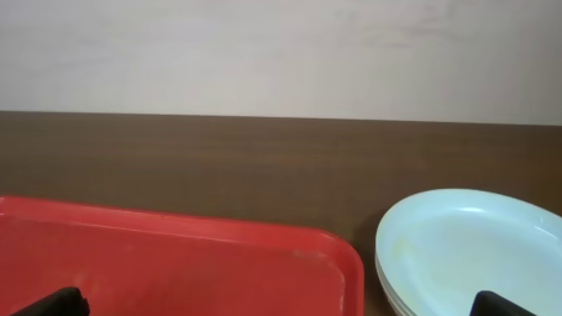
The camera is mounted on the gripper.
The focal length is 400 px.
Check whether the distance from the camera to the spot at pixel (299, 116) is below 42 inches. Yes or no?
yes
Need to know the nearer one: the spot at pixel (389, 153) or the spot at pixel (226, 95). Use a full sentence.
Depth-wise, of the spot at pixel (389, 153) and the spot at pixel (226, 95), the nearer is the spot at pixel (389, 153).
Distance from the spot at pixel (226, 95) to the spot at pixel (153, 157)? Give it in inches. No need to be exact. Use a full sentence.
The actual distance between the spot at pixel (153, 157) and the spot at pixel (226, 95) is close to 6 inches.
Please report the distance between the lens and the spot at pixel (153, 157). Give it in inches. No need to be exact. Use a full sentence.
Seen from the camera, the spot at pixel (153, 157) lies at a depth of 21 inches.
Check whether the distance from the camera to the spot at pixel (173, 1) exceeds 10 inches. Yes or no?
yes
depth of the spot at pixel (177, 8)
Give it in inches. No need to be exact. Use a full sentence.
The spot at pixel (177, 8) appears at a camera distance of 22 inches.
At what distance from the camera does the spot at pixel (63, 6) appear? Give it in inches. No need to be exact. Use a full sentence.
The spot at pixel (63, 6) appears at a camera distance of 23 inches.
